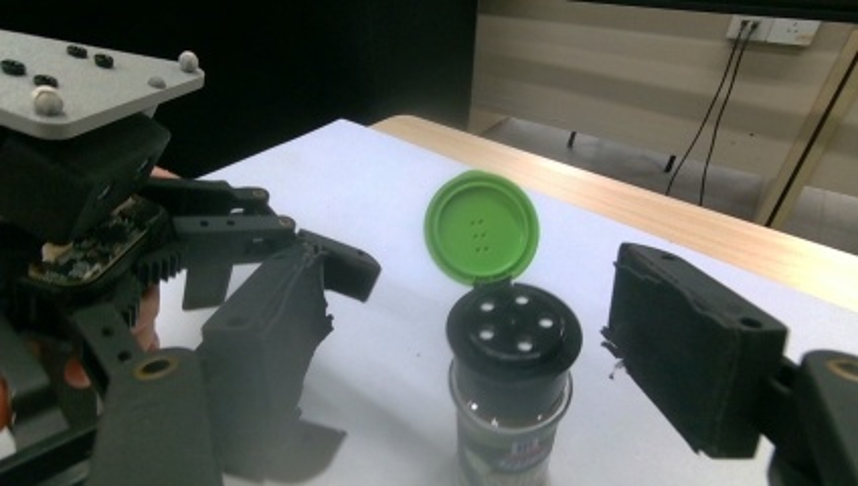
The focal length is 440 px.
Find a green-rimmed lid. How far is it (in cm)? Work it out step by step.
Location: (480, 225)
Opposite edges: (425, 227), (537, 227)
Size in the image = 537 - 425 = 112 px
Physical size ≈ 4.0 cm
Distance from the camera = focal length * physical size / size in the image = 440 * 4.0 / 112 = 15.7 cm
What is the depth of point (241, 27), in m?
0.766
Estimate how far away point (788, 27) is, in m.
1.044
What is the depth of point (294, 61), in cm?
86.0
